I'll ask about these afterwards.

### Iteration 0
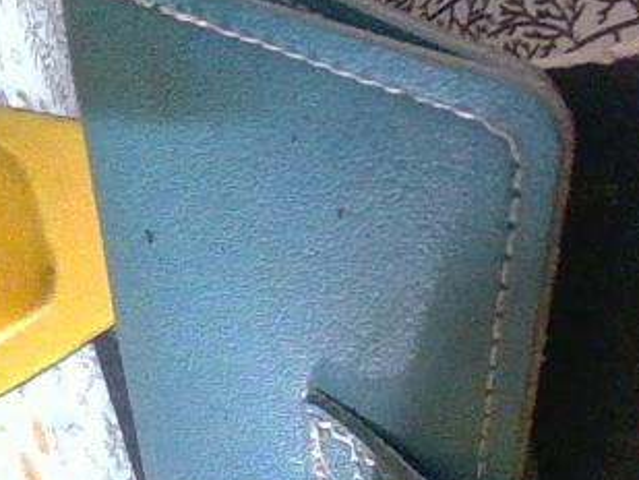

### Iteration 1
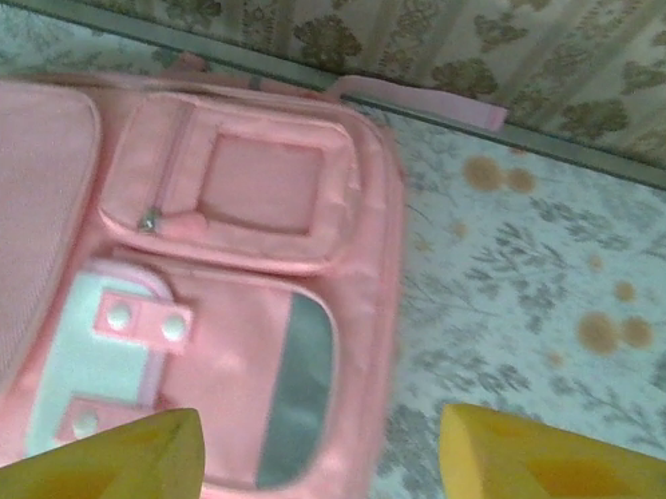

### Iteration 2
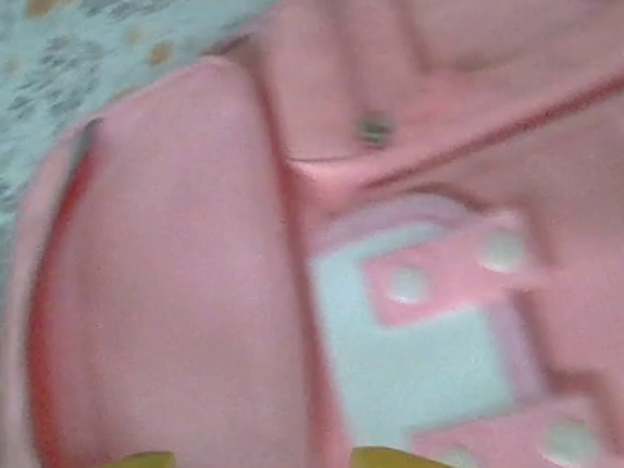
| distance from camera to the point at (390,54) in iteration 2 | 27.8 cm |
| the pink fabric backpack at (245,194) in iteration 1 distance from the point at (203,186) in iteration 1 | 2.7 cm |
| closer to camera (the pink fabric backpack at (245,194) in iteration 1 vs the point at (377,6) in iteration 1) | the pink fabric backpack at (245,194) in iteration 1 |
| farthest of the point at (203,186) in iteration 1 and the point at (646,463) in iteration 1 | the point at (203,186) in iteration 1 |
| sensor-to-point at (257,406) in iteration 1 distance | 28.1 cm |
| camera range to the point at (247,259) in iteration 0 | 9.3 cm |
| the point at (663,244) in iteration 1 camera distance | 53.1 cm |
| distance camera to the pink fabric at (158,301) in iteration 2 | 29.2 cm |
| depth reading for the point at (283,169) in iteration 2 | 28.2 cm |
